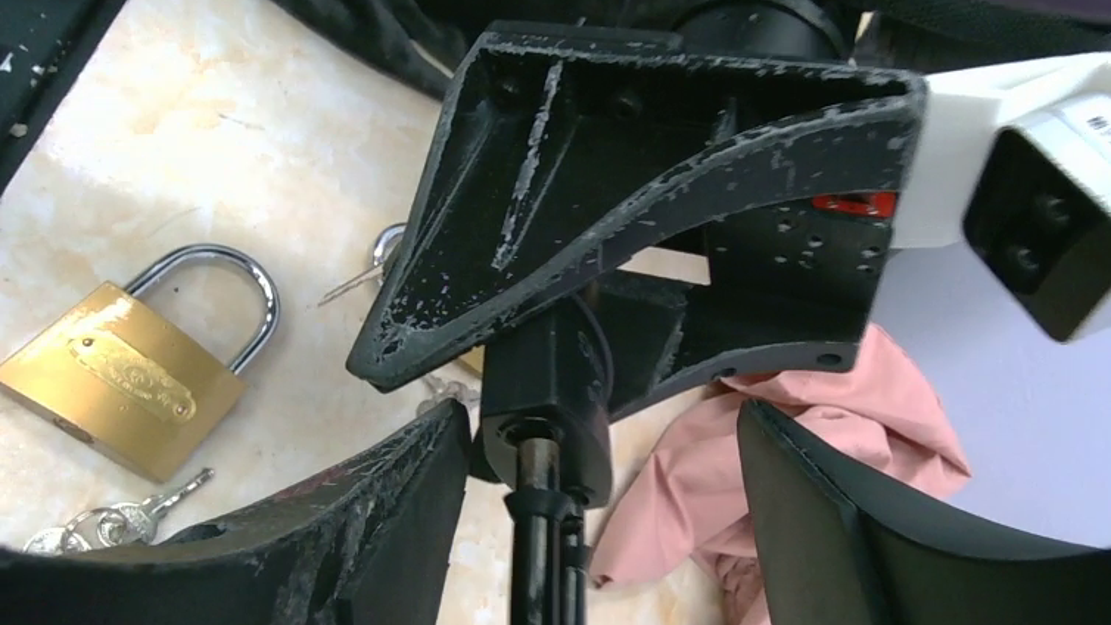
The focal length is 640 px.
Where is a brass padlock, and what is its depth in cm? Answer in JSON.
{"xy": [115, 375], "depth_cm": 24.0}
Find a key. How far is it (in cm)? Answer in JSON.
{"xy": [127, 528], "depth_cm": 24.6}
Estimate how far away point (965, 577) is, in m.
0.056
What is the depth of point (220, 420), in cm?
28.1
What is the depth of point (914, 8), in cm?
18.2
